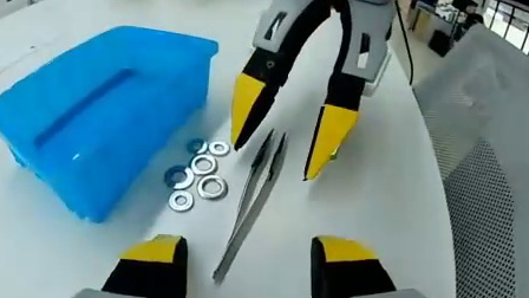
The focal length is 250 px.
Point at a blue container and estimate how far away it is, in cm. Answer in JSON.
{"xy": [89, 118], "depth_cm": 18.4}
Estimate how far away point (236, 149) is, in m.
0.168
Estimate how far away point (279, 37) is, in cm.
16.4
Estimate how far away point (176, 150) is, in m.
0.175
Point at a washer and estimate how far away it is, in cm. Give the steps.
Pixel: (211, 179)
Endpoints: (197, 187), (227, 187)
Size in the image = 227 − 197 = 30 px
Actual size ≈ 1.9 cm
Depth = focal length × actual size / size in the image = 250 × 1.9 / 30 = 15.8 cm
